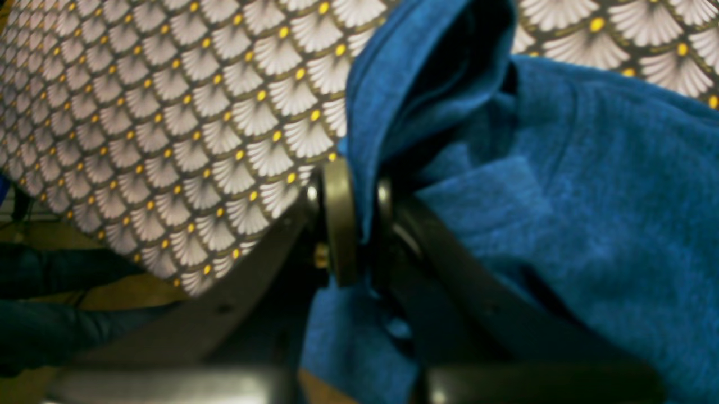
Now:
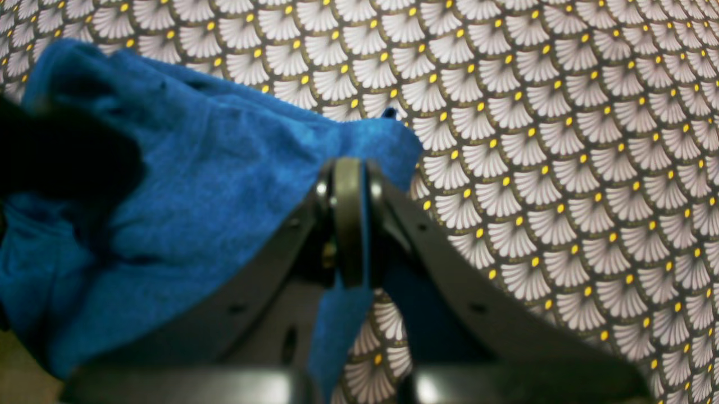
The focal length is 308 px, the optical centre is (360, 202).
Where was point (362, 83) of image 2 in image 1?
[630, 46]
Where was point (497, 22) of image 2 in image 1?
out of view
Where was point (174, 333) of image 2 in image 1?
on the gripper
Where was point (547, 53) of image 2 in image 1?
out of view
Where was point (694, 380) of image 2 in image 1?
out of view
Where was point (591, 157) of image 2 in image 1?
out of view
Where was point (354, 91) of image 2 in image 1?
[618, 61]
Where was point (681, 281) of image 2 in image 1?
out of view
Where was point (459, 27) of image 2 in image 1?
out of view
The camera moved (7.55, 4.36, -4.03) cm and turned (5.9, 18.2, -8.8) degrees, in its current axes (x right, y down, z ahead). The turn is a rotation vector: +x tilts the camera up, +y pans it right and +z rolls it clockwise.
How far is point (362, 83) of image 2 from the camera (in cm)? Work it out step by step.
In image 1: (630, 46)
Lens distortion: small
Without the rotation = (630, 46) rotated by (-5.9, -18.2, 8.8) degrees = (498, 135)
Shift in x = 498 − 362 = 136 px
Pixels from centre = 498 − 360 = 138 px
Depth = (focal length × move right − pixels from centre × move ahead) ÷ shift = (308 × 7.55 − 138 × (-4.03)) ÷ 136 = (2325.4 − (-556.14)) ÷ 136 = 2881.54 ÷ 136 = 21.2 cm
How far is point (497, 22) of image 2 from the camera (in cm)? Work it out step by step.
In image 1: out of view, so can't triangulate
Estimated depth ≈ 21.6 cm
